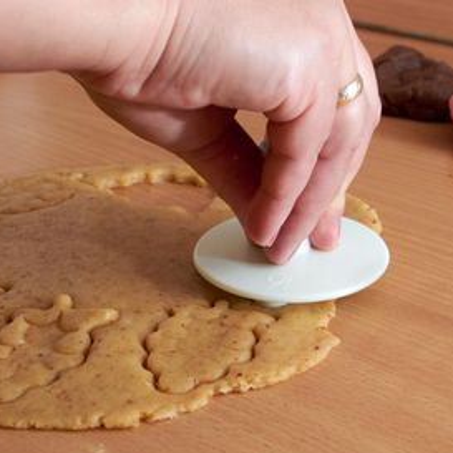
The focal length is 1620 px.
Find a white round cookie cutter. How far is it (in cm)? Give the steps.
Position in the image: (294, 274)
Edge pixels: (194, 266), (387, 266)
Size in pixels = 387 - 194 = 193 px
Physical size ~ 8.0 cm
Distance from the camera = focal length * physical size / size in pixels = 1620 * 8.0 / 193 = 67.2 cm
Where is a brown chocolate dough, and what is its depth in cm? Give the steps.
Position in the image: (415, 85)
Edge pixels: (374, 63), (447, 98)
Size in pixels = sqrt((447 - 374)**2 + (98 - 63)**2) = 81 px
Physical size ~ 4.3 cm
Distance from the camera = focal length * physical size / size in pixels = 1620 * 4.3 / 81 = 86.0 cm
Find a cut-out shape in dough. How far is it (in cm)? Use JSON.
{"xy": [38, 347], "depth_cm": 64.9}
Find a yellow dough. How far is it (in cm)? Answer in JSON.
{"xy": [65, 304], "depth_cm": 67.2}
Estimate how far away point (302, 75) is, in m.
0.60
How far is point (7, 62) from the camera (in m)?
0.55
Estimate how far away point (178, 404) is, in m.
0.62
